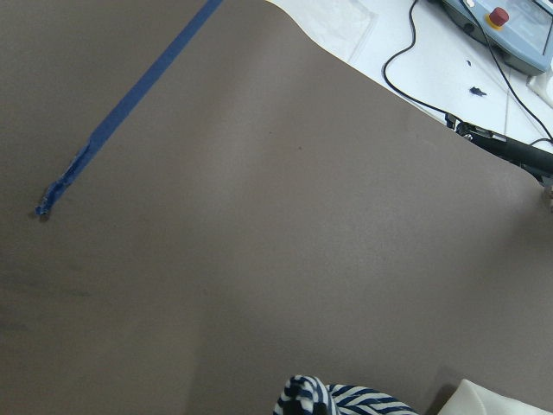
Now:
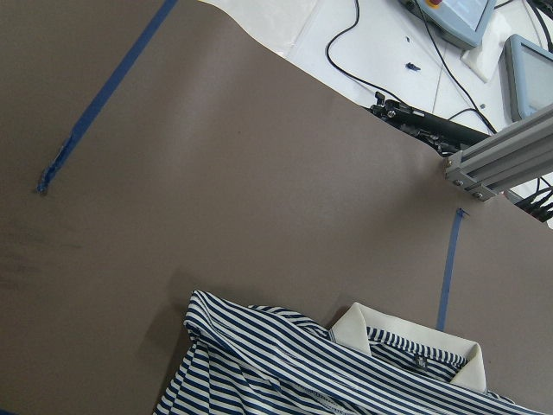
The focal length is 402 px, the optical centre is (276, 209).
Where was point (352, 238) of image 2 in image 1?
[448, 287]
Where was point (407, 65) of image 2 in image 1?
[471, 89]
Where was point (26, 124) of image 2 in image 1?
[30, 127]
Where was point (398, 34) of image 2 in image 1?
[458, 57]
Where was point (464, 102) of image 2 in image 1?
[537, 131]
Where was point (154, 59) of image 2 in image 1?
[197, 57]
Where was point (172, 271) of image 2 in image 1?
[215, 332]
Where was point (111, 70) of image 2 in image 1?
[144, 67]
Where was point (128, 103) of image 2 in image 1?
[163, 107]
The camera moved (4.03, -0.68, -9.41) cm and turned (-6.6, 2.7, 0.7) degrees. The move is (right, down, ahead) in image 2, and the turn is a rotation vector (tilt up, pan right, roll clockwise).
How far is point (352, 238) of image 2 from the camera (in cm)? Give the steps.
Match in image 1: (448, 287)
Lens distortion: small
Without the rotation = (448, 287) rotated by (6.6, -2.7, -0.7) degrees = (424, 237)
Shift in x = 424 − 352 = 72 px
Pixels from centre = 424 − 276 = 148 px
Depth = (focal length × move right − pixels from centre × move ahead) ÷ shift = (402 × 4.03 − 148 × (-9.41)) ÷ 72 = (1620.06 − (-1392.68)) ÷ 72 = 3012.74 ÷ 72 = 41.8 cm
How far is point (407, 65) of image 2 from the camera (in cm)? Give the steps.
Match in image 1: (471, 89)
Lens distortion: small
Without the rotation = (471, 89) rotated by (6.6, -2.7, -0.7) degrees = (454, 37)
Shift in x = 454 − 407 = 47 px
Pixels from centre = 454 − 276 = 178 px
Depth = (focal length × move right − pixels from centre × move ahead) ÷ shift = (402 × 4.03 − 178 × (-9.41)) ÷ 47 = (1620.06 − (-1674.98)) ÷ 47 = 3295.04 ÷ 47 = 70.1 cm
